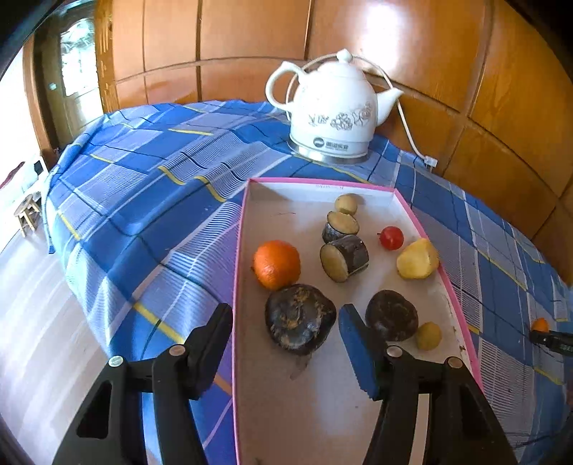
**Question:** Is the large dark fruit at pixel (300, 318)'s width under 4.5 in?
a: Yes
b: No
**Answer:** a: Yes

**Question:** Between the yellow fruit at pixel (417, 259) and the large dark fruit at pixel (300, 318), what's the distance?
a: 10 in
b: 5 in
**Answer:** b: 5 in

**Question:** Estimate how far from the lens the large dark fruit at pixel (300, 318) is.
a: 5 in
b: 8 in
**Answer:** a: 5 in

